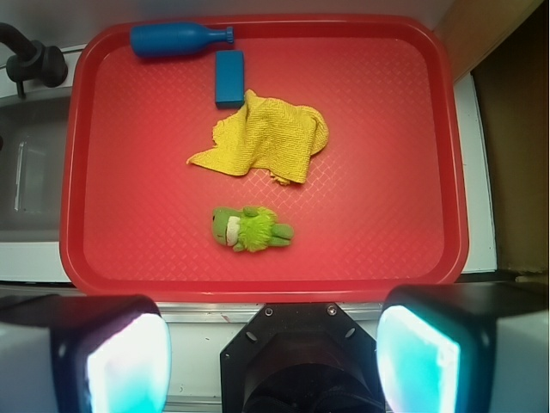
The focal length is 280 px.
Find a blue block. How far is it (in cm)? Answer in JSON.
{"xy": [229, 77], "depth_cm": 30.6}
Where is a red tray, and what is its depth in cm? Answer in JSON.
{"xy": [387, 155], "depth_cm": 30.3}
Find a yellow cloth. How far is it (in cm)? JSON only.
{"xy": [268, 138], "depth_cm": 28.9}
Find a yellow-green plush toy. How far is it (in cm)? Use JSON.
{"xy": [250, 229], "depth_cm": 28.2}
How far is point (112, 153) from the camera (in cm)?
31.6
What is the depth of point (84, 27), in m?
0.317
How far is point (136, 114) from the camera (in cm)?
31.9
